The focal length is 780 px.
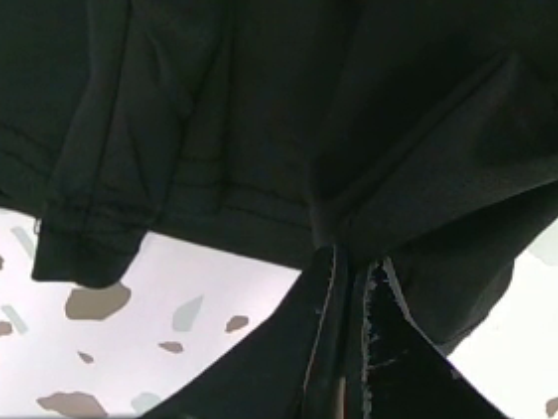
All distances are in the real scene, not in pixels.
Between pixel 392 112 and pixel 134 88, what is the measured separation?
5.9cm

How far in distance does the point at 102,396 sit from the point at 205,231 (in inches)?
2.99

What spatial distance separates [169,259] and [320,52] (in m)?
0.076

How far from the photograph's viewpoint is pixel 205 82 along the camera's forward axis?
0.185 meters

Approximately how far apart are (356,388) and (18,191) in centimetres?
14.2

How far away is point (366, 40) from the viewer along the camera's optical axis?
172 millimetres

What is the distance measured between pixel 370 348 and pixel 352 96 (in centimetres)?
9.1

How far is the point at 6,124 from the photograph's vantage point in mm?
196

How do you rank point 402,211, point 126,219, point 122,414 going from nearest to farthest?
1. point 402,211
2. point 126,219
3. point 122,414

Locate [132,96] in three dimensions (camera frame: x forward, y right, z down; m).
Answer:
(0.181, -0.033, -0.026)

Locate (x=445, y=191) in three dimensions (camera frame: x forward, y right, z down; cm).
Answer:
(16.7, 3.6, -0.4)

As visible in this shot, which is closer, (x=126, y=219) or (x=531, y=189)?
(x=531, y=189)

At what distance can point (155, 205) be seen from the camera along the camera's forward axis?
0.197m

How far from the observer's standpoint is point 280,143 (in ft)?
0.646

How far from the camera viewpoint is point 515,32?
0.550ft

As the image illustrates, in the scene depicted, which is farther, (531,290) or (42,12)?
(531,290)

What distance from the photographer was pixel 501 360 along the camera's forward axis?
0.760 feet

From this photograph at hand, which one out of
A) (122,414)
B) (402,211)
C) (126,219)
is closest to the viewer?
(402,211)

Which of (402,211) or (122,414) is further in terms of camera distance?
(122,414)

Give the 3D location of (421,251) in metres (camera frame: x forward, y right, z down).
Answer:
(0.176, 0.033, 0.009)

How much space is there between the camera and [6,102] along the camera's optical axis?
0.636 feet

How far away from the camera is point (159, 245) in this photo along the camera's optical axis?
0.731 feet
